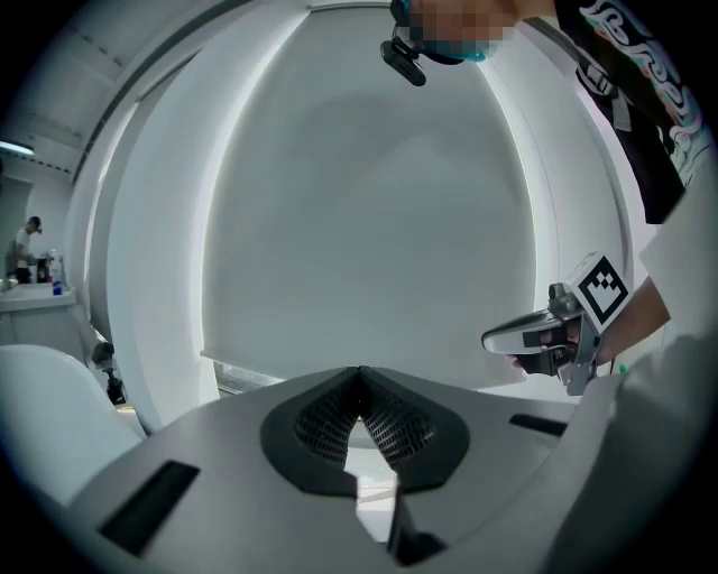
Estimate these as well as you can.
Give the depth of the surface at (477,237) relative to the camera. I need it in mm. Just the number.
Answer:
314
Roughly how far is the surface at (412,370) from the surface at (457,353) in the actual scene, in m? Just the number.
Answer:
0.100
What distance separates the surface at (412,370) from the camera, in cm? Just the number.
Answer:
31.3
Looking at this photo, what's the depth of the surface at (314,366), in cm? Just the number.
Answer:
32.8
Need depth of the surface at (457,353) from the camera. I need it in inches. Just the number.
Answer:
12.1
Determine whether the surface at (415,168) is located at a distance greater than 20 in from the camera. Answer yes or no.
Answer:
No.
